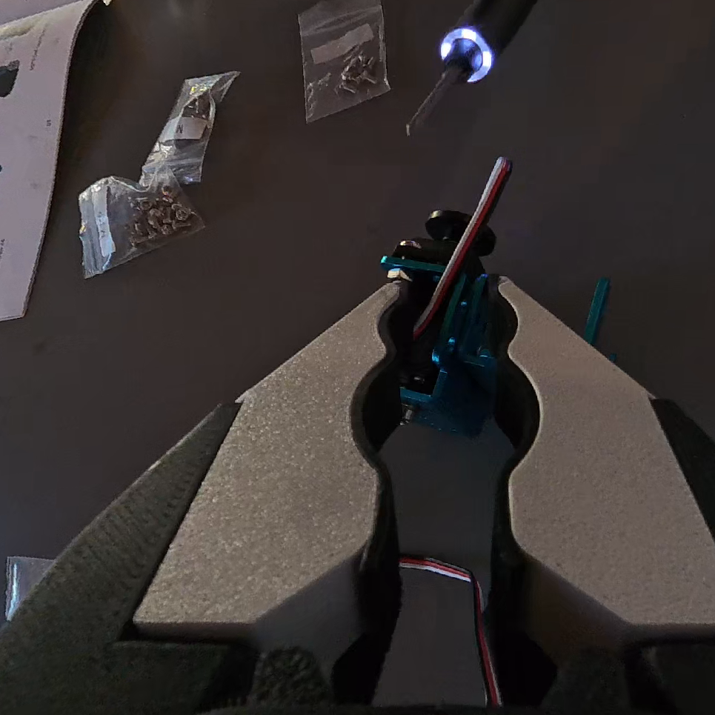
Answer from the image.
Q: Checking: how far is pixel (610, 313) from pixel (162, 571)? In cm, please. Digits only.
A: 15
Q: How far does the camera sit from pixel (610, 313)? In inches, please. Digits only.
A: 7
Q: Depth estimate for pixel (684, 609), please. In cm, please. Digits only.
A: 6
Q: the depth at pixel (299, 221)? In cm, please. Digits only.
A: 25
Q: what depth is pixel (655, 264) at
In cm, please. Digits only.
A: 18
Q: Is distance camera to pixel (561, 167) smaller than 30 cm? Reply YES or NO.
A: YES
